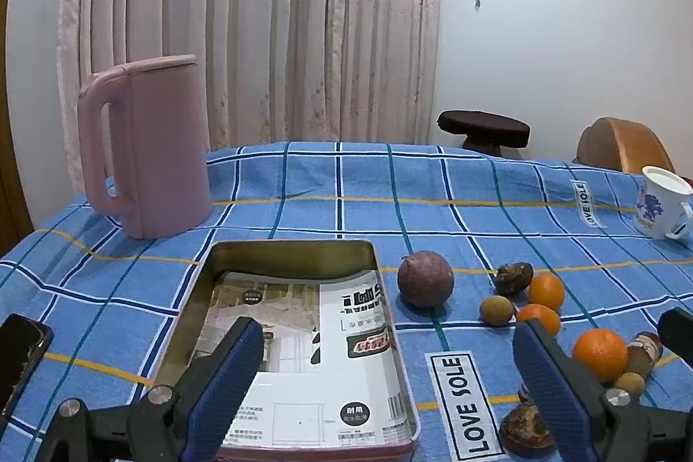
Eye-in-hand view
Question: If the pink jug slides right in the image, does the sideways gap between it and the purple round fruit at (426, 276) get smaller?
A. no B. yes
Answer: B. yes

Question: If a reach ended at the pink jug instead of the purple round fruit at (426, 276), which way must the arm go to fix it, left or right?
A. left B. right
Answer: B. right

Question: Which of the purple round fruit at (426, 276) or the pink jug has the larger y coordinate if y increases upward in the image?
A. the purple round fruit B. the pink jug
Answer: B. the pink jug

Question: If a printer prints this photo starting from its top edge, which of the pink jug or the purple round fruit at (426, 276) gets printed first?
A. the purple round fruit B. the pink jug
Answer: B. the pink jug

